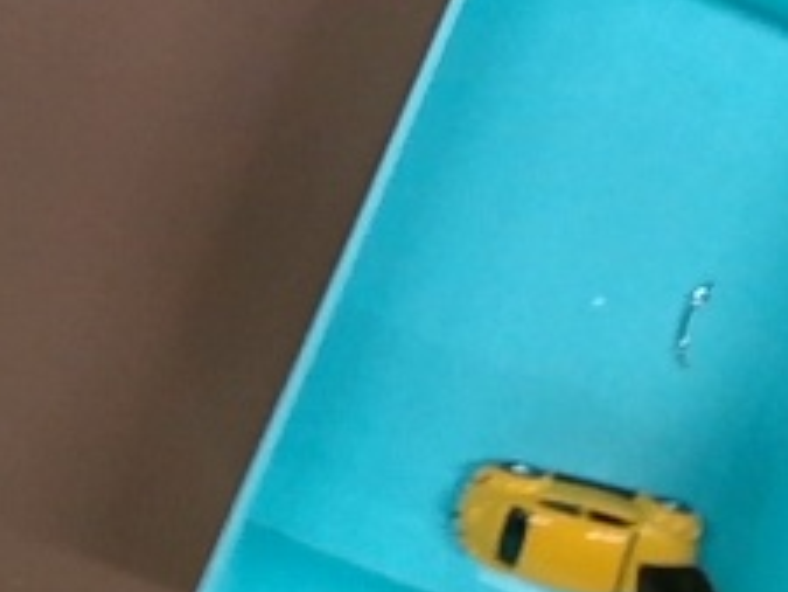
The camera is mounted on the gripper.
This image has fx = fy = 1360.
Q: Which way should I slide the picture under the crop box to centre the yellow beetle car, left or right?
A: left
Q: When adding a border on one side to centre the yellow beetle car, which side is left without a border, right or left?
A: left
